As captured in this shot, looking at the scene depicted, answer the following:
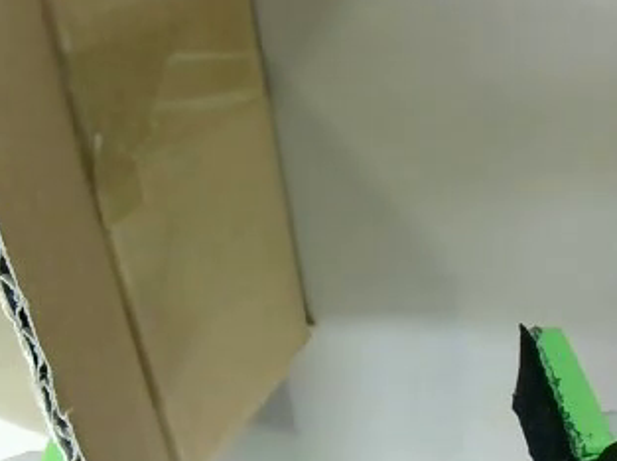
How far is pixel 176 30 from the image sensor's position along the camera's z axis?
196mm

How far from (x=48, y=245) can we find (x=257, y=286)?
0.369 feet

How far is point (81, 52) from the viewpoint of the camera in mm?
155

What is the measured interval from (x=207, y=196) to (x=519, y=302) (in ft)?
0.396

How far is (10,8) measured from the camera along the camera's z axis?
13.2cm

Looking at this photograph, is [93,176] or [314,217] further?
[314,217]

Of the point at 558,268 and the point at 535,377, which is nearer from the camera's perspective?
the point at 535,377

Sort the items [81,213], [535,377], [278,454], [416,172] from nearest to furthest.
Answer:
[535,377] → [81,213] → [416,172] → [278,454]

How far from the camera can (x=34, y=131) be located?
0.459ft

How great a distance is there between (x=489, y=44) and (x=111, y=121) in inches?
4.78

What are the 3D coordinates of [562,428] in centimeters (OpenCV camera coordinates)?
(4.3, 3.4, 11.3)

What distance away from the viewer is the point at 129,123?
174 mm

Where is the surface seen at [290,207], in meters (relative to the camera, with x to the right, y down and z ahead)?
(-0.007, -0.009, 0.279)

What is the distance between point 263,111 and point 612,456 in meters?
0.184

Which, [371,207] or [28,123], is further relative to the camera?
[371,207]

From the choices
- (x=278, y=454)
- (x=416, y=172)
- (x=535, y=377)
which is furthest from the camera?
(x=278, y=454)

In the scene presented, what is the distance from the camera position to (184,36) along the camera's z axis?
7.88 inches

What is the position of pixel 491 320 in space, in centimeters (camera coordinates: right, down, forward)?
(6.9, 3.4, 26.2)

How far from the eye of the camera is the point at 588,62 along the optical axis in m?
0.206

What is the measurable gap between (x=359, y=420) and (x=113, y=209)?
7.36 inches

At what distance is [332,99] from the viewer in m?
0.251

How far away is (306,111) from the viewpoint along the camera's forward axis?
0.258m
